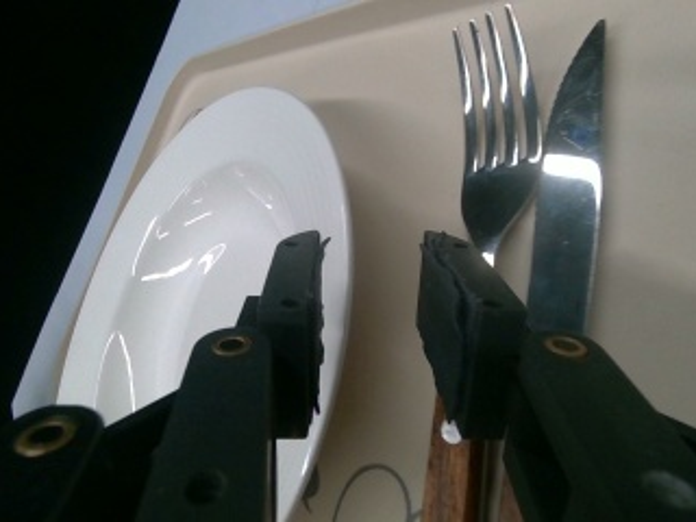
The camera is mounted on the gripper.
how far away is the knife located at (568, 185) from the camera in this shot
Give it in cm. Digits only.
11.8
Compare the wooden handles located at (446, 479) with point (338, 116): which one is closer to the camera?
wooden handles located at (446, 479)
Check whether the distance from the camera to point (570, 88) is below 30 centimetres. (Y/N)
Y
